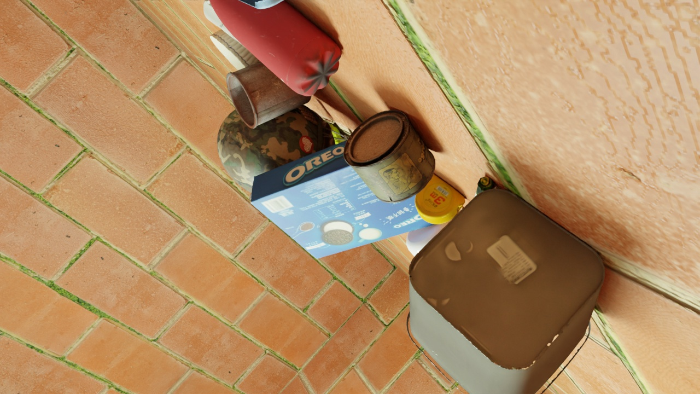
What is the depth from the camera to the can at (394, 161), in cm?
61.7
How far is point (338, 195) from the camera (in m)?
0.77
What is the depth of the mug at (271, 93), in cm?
79.8
